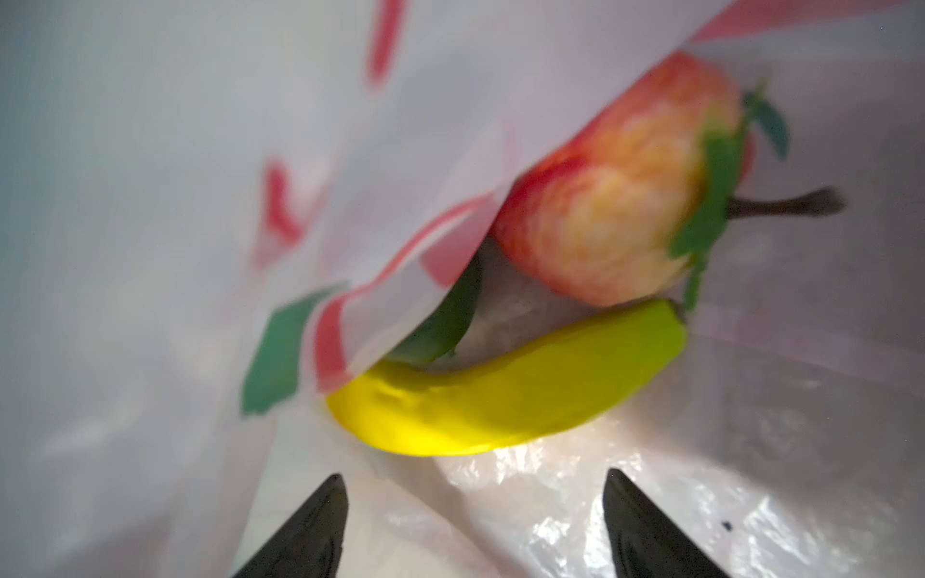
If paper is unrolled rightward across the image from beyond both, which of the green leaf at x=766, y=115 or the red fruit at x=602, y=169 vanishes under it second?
The green leaf

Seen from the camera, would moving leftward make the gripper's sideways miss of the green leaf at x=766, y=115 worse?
Yes

